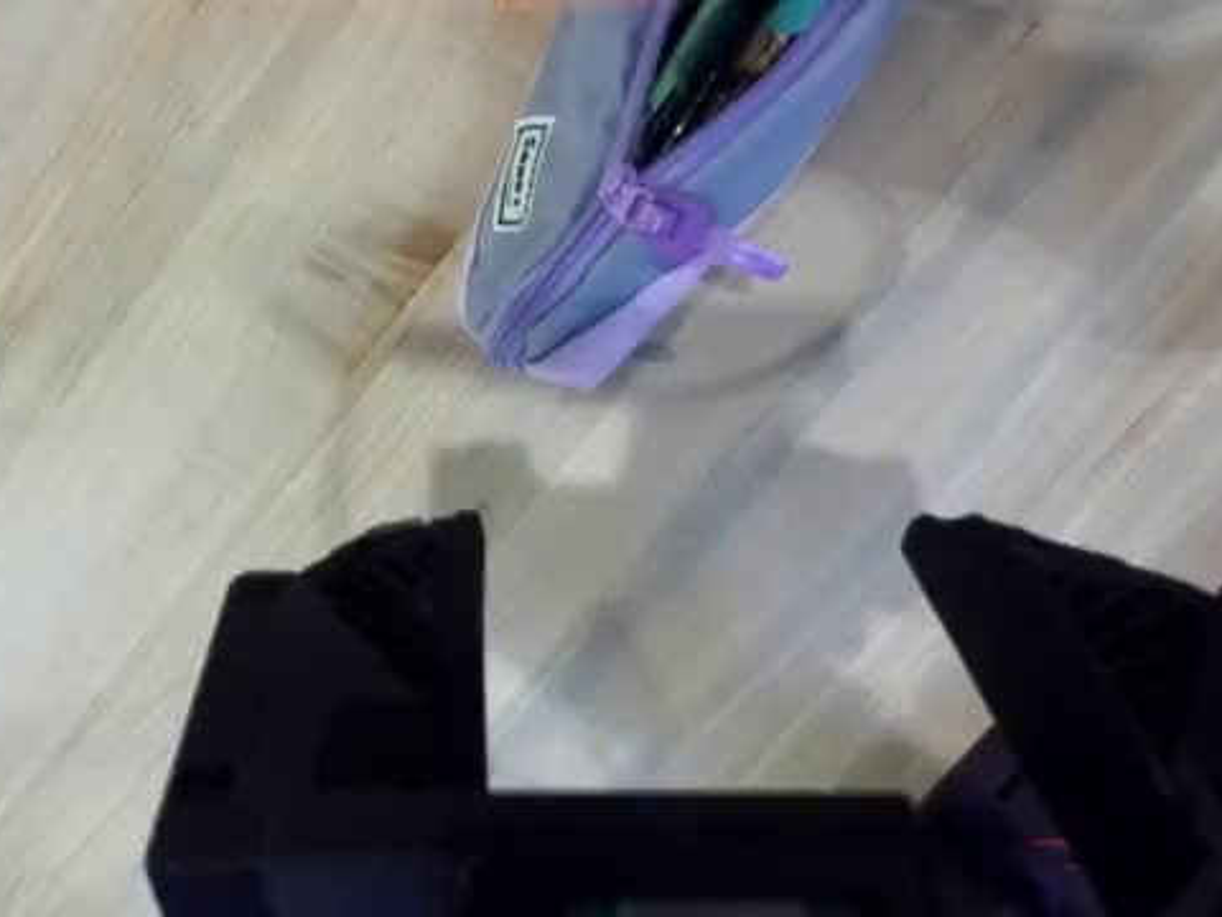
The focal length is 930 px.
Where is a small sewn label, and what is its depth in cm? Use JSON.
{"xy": [520, 182], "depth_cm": 31.8}
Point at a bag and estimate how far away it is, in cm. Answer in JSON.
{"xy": [604, 233], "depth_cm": 28.6}
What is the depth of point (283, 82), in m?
0.380
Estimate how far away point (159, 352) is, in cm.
39.4
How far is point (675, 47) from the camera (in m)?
0.332
